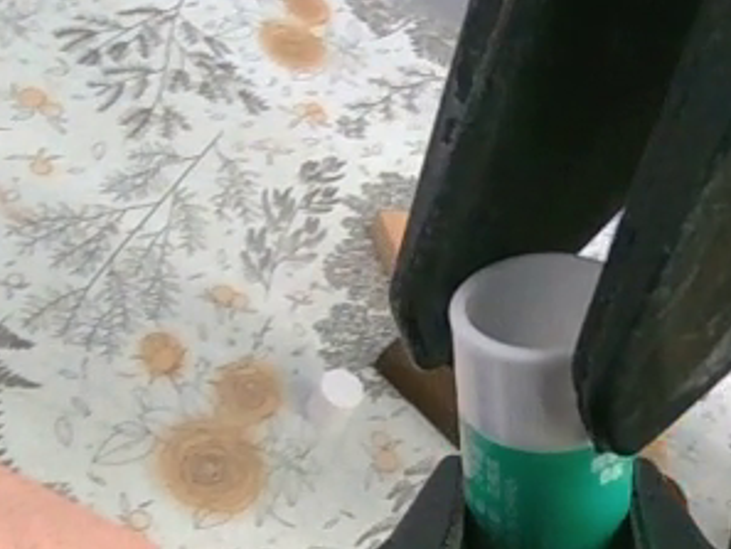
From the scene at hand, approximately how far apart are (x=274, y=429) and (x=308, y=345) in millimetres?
51

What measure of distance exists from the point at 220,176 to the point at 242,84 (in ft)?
0.23

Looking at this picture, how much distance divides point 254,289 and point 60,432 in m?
0.12

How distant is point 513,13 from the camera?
0.11 metres

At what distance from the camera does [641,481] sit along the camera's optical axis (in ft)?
0.42

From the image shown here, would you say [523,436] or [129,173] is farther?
[129,173]

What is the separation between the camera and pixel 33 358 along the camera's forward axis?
451mm

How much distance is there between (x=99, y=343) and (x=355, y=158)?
0.19 meters

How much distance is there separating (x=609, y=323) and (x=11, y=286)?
41.0 centimetres

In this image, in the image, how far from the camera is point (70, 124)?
1.754 ft

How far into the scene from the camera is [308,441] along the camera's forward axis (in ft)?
1.54

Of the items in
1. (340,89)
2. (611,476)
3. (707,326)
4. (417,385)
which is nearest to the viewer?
(707,326)

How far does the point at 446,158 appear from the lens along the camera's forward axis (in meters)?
0.12

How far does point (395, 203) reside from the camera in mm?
584

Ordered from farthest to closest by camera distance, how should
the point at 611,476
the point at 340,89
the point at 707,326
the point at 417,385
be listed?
the point at 340,89 → the point at 417,385 → the point at 611,476 → the point at 707,326

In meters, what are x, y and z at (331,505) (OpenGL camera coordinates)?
(-0.013, -0.098, -0.455)

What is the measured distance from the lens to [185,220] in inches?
20.66

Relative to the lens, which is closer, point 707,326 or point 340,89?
point 707,326

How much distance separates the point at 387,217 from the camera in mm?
553

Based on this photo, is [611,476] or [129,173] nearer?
[611,476]

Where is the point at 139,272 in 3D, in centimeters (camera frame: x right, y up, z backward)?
(-9.6, 0.0, -49.5)

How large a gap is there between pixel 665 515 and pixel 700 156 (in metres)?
0.04

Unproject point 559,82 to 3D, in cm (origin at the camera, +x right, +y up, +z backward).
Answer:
(2.2, 2.2, -11.9)
